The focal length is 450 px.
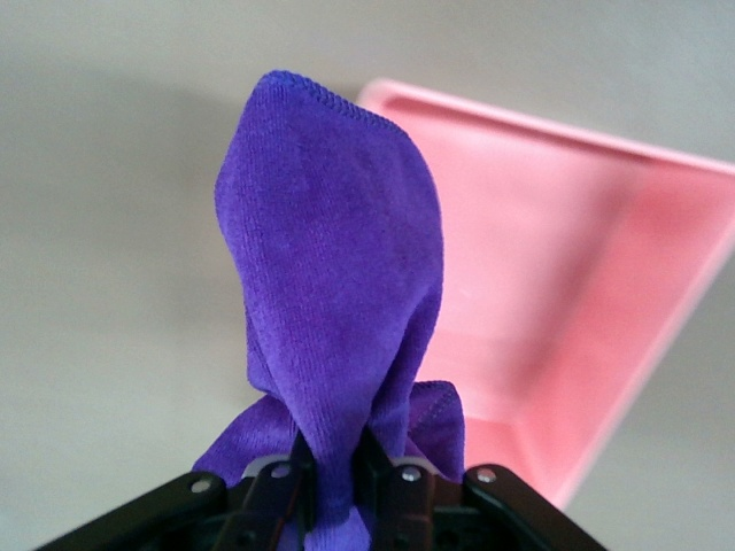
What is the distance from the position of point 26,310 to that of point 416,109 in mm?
407

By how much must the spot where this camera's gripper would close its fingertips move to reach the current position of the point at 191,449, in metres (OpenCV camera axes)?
(-0.196, 0.139, 0.346)

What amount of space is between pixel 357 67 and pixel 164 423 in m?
0.419

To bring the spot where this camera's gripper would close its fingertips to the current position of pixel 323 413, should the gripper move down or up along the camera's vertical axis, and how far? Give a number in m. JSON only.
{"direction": "up", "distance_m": 0.020}

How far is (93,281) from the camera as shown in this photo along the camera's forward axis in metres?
0.407

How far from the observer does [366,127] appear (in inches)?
5.66

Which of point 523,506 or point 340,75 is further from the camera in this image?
point 340,75

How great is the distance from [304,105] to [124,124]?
0.892 feet

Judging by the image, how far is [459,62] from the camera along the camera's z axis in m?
0.322

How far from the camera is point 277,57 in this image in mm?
321

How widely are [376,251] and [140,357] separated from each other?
1.303 feet

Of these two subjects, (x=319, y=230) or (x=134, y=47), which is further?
(x=134, y=47)

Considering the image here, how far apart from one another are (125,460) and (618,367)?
0.535 meters

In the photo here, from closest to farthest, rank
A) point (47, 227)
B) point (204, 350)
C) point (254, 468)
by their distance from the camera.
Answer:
point (254, 468) → point (47, 227) → point (204, 350)

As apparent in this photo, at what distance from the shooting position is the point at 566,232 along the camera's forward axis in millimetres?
382

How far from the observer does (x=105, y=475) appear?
1.745 ft

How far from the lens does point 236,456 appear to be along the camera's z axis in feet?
0.497

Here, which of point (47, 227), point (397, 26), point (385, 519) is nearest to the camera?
point (385, 519)

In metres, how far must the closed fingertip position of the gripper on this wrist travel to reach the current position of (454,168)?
0.256

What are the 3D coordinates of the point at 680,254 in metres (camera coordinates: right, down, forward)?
(0.219, -0.016, 0.311)

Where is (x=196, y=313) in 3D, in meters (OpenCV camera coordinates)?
(-0.165, 0.035, 0.423)

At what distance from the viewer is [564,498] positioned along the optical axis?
39.7cm

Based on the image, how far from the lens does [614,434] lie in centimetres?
49.7

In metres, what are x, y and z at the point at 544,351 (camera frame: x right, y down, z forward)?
(0.174, 0.074, 0.441)

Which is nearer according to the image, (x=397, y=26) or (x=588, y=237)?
(x=397, y=26)

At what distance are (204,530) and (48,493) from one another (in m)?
0.607

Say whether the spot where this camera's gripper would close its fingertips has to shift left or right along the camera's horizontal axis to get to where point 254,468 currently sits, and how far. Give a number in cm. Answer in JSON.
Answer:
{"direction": "left", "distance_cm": 2.1}
